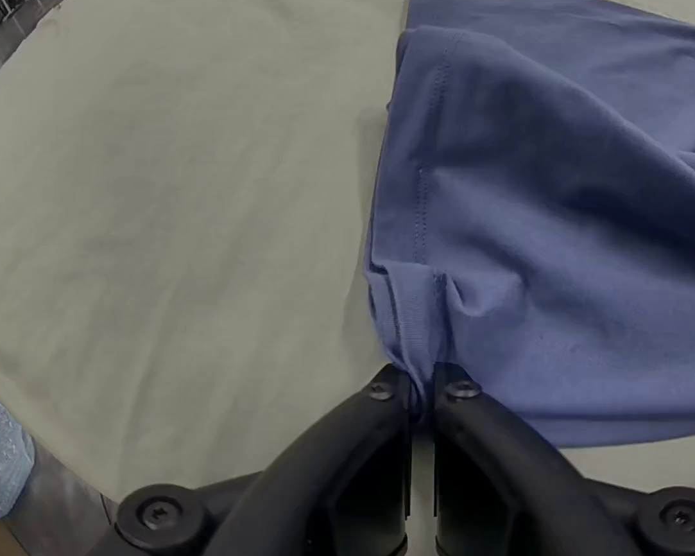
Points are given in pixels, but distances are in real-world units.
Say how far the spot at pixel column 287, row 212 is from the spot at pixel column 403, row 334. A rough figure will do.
The distance is about 7 cm.

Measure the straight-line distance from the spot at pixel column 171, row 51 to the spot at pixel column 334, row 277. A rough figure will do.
It's about 24 cm.

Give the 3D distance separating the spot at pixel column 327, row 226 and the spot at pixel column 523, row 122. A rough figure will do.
About 9 cm.

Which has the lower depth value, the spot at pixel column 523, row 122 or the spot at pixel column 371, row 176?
Going with the spot at pixel column 523, row 122.

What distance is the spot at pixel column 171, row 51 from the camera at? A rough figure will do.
Roughly 23 cm from the viewpoint.

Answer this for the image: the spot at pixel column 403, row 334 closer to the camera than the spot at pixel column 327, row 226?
Yes.

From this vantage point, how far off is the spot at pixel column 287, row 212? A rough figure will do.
Close to 16 cm.

